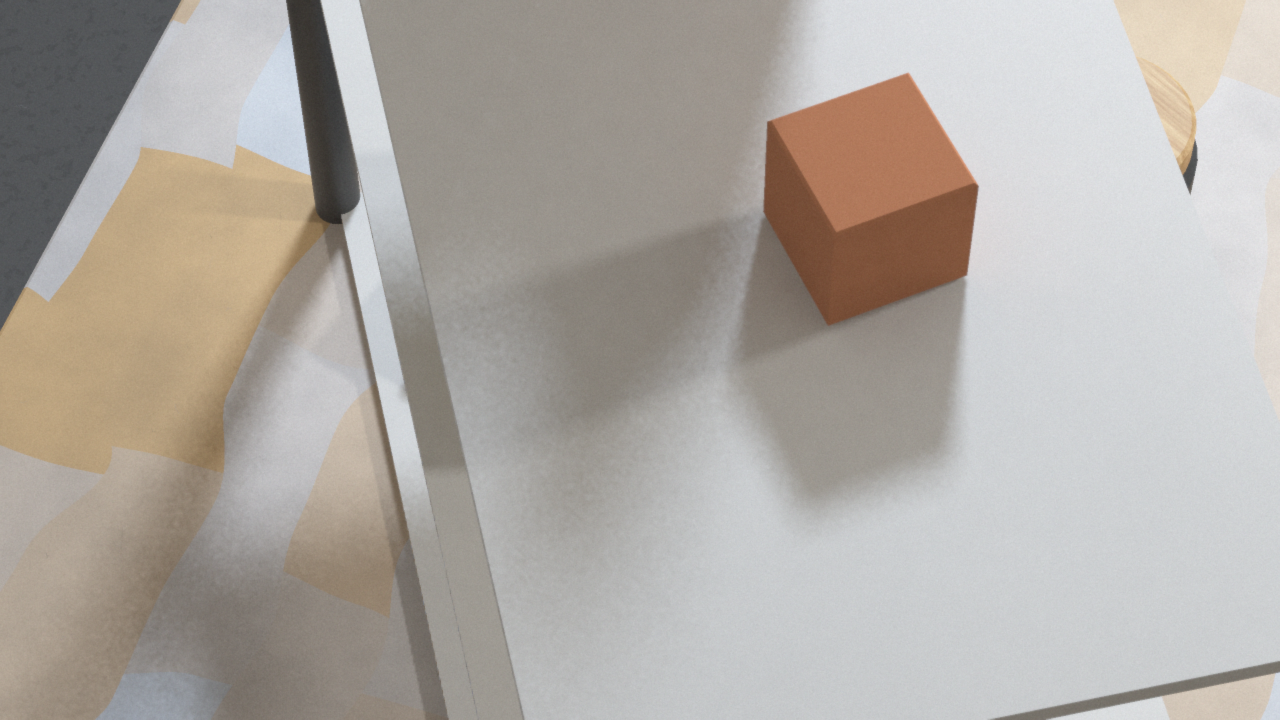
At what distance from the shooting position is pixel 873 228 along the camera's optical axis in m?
0.828

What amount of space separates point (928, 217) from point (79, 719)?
1.641 ft

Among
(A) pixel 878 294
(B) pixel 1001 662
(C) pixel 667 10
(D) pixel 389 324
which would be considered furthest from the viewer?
(D) pixel 389 324

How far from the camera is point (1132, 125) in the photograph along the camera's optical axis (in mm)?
893

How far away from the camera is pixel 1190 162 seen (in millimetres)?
1235

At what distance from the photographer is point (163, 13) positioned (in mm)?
2236

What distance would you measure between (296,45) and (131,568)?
206 mm

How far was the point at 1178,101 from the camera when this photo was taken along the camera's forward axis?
122.9 cm

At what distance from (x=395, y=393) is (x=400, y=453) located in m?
0.028

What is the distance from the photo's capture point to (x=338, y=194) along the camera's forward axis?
1.326 metres

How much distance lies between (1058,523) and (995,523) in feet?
0.051

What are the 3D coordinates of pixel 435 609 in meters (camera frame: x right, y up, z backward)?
(-0.076, -0.092, -1.234)

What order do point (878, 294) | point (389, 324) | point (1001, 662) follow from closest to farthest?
point (1001, 662), point (878, 294), point (389, 324)

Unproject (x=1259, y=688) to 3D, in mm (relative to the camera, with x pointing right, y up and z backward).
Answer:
(227, -120, -1221)

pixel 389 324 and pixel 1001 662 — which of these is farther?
pixel 389 324

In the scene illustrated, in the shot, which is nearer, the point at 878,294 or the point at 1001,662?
the point at 1001,662

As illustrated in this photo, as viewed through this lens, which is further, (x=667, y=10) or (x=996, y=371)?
(x=667, y=10)

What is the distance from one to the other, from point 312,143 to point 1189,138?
0.339 m

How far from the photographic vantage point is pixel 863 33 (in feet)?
2.989

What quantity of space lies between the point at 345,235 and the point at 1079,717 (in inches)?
17.50

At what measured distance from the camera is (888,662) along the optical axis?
2.628ft

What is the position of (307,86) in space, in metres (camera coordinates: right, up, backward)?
(-0.127, 0.104, -1.271)

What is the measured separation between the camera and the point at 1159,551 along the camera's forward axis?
0.818 m
